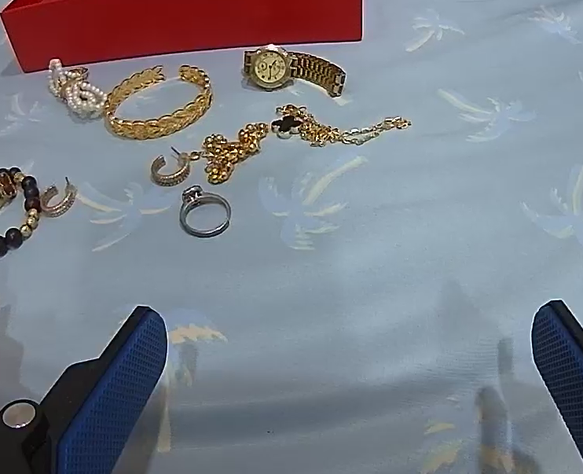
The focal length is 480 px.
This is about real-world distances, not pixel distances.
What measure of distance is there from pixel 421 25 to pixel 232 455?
26.2 cm

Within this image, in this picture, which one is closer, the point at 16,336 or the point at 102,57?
the point at 16,336

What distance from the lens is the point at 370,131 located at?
0.213 m

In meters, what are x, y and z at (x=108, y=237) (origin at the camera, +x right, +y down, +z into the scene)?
(-0.074, 0.002, 0.187)

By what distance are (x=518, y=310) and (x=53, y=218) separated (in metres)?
0.189

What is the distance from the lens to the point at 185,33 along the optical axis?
0.270 m

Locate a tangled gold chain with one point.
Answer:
(247, 137)

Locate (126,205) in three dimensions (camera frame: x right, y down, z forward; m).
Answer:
(-0.070, -0.012, 0.199)

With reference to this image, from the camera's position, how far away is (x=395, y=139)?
0.680 ft

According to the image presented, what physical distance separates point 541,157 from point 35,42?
30.9 centimetres

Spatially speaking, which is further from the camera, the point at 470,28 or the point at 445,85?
the point at 470,28

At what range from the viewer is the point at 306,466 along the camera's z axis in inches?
4.93

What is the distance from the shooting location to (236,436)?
133 mm

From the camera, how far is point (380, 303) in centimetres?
15.6

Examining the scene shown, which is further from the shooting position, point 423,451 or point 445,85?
point 445,85

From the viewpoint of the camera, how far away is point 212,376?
5.75 inches

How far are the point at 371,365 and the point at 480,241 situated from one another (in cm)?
6.2

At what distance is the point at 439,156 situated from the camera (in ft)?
0.648
